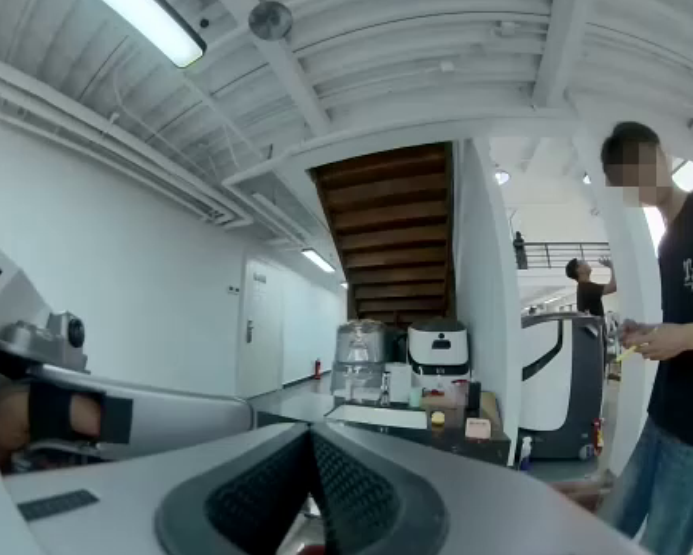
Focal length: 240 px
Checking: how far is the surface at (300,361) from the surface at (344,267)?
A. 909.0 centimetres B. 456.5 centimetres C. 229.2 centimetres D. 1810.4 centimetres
C
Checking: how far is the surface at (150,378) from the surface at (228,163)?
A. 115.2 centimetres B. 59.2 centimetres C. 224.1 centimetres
C
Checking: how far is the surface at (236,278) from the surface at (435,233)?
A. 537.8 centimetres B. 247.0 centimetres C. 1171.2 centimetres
B
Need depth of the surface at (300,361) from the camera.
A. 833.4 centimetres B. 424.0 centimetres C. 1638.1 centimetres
B
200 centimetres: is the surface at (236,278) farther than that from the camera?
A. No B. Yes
B
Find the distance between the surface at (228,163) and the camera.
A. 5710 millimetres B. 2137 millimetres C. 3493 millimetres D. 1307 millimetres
B
